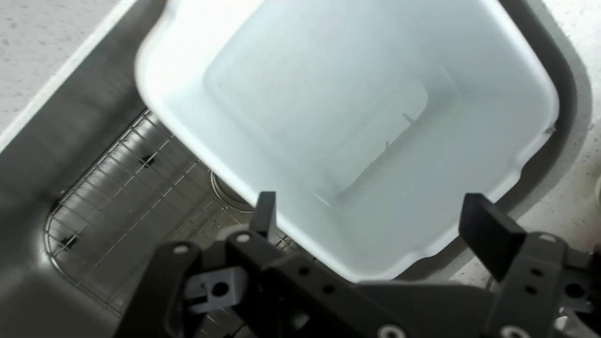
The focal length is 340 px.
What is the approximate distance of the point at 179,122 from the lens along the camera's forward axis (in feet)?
1.144

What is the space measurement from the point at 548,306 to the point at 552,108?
364mm

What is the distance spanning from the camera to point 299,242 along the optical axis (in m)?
0.379

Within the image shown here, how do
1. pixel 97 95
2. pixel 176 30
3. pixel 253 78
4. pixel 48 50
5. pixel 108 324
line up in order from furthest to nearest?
pixel 108 324 → pixel 253 78 → pixel 97 95 → pixel 176 30 → pixel 48 50

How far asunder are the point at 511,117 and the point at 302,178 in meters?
0.285

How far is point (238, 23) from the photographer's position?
462 millimetres

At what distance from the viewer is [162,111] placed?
0.345 meters

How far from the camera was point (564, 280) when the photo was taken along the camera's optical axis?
91 millimetres

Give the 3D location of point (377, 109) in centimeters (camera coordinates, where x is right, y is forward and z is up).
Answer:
(11.4, 52.8, 9.4)

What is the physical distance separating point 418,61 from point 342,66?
0.110 m

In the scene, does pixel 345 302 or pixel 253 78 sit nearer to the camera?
pixel 345 302

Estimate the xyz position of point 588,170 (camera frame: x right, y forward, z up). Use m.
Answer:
(0.286, 0.347, 0.000)

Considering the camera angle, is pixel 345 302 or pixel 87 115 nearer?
pixel 345 302

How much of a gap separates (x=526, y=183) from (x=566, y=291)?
0.974 feet

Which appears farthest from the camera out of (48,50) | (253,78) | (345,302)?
(253,78)

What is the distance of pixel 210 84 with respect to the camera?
48.8cm

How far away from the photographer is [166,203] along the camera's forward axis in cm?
57.5

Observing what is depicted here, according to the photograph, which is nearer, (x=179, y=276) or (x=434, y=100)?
(x=179, y=276)

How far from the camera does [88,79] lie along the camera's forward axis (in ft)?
1.149

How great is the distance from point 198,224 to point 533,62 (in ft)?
1.696

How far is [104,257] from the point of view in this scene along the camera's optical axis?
1.907 feet

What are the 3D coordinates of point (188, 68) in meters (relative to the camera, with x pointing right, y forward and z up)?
(-0.138, 0.413, 0.123)
